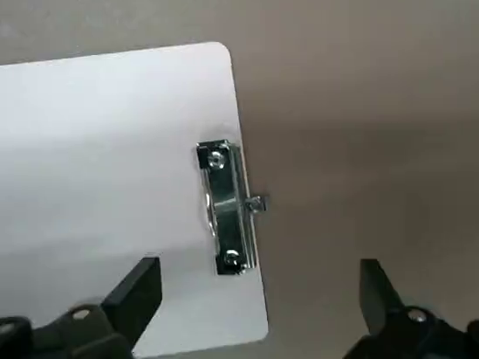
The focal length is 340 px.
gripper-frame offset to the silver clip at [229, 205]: left: 27 millimetres, up: 6 millimetres, forward: 75 millimetres
